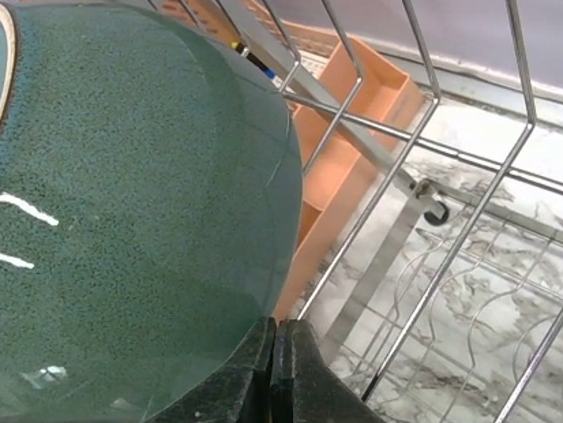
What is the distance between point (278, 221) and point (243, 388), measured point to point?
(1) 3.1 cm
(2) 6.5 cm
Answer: 2
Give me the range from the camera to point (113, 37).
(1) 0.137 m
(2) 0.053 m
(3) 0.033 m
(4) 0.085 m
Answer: 1
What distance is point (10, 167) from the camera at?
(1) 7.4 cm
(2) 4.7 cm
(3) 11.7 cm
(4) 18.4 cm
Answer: 3
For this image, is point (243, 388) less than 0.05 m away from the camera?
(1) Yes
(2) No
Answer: 2
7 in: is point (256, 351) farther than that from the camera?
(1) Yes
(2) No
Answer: 2
